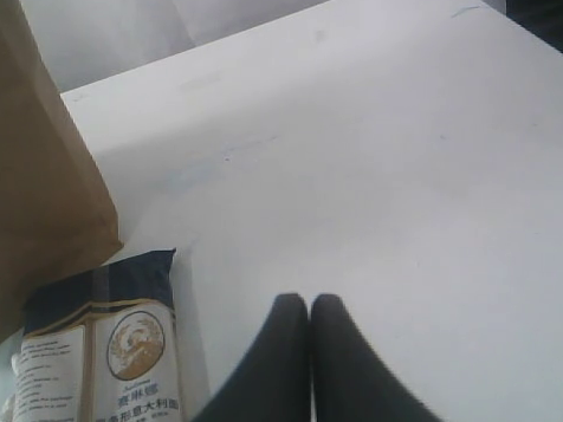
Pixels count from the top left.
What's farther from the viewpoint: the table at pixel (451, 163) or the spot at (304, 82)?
the spot at (304, 82)

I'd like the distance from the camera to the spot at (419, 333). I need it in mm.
303 mm

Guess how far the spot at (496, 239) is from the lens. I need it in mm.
336 mm

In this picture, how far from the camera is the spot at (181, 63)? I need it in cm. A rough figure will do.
66 cm

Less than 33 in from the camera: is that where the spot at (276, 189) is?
yes

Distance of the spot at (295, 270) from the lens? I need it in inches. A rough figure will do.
14 in

